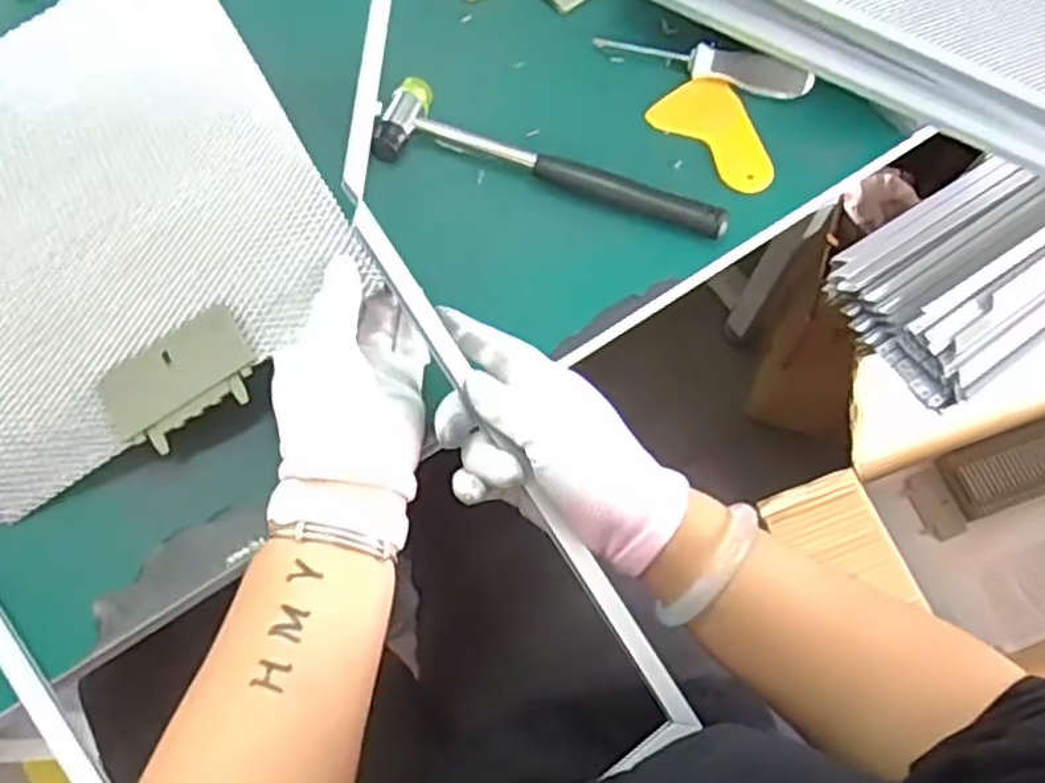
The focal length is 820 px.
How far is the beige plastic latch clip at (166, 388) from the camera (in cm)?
45.9
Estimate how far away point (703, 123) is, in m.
0.583
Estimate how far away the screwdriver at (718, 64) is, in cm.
60.3
